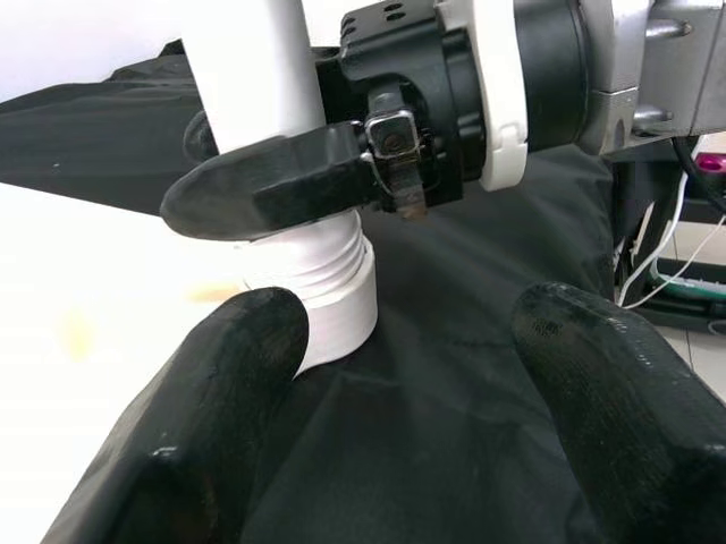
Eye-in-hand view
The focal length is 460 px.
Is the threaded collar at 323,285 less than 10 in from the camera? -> Yes
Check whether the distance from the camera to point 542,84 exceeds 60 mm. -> Yes
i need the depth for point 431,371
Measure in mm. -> I'd estimate 194 mm.
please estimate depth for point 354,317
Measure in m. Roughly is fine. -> Maybe 0.19 m.
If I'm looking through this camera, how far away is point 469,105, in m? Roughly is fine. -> About 0.12 m from the camera.
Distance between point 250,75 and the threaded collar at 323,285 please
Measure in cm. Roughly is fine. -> Around 8 cm.
